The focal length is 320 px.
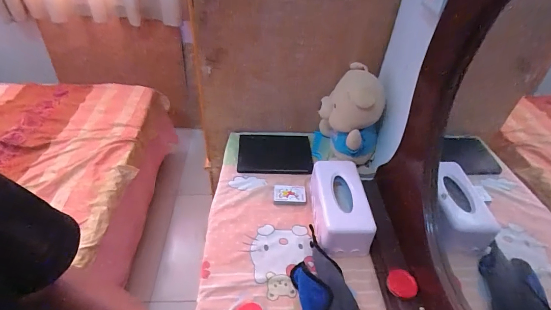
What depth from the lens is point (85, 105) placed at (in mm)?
1492

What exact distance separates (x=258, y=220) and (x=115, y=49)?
1471 millimetres

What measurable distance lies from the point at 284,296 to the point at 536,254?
640 mm

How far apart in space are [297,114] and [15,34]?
1575 millimetres

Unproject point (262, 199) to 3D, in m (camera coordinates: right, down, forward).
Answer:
(-0.038, 0.124, 0.898)

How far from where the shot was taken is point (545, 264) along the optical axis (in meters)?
0.776

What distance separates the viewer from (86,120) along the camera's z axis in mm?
1466

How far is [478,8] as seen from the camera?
1.734 ft

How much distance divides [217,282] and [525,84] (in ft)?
3.476

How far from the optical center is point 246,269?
74.9 centimetres

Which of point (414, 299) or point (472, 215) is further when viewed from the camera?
point (472, 215)

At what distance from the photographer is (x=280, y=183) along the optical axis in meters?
0.951

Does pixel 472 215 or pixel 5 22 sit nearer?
pixel 472 215

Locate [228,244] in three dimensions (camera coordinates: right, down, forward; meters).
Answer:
(-0.116, 0.223, 0.797)

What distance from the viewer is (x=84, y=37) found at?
1.727 m

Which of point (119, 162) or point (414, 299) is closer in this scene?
point (414, 299)

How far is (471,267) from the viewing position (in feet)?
2.535

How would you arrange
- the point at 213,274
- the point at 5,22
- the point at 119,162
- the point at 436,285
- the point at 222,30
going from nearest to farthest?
the point at 436,285, the point at 213,274, the point at 222,30, the point at 119,162, the point at 5,22

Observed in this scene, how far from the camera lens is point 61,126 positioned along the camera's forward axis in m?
1.402

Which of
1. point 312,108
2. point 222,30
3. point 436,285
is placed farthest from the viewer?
point 312,108

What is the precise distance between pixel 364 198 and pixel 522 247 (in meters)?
0.435

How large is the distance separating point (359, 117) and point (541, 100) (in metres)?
1.115

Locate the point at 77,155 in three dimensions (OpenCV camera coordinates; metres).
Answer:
(-0.798, 0.003, 1.291)
